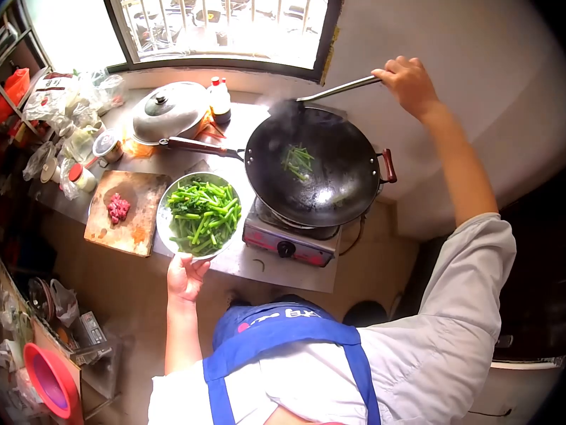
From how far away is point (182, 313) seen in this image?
36.2 cm

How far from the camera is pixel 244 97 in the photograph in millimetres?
850

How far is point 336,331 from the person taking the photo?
9.88 inches

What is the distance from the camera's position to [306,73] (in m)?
0.766

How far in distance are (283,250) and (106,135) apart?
2.803ft

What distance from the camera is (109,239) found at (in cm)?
59.6

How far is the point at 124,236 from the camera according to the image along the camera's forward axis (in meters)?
0.608

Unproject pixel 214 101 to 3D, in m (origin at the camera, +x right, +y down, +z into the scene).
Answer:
(-0.252, -0.416, 0.704)

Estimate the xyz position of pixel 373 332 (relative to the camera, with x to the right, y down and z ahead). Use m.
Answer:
(0.132, 0.171, 0.256)

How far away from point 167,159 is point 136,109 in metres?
0.266

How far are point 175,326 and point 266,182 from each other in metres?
0.390

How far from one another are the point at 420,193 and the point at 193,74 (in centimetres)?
175.3

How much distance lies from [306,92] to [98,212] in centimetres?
99.4

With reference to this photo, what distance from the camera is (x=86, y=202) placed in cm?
62.7

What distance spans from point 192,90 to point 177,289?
2.242 feet

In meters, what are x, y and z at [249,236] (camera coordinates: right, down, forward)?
(-0.098, 0.071, 0.635)

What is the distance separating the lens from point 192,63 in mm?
751

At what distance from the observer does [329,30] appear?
0.546 m
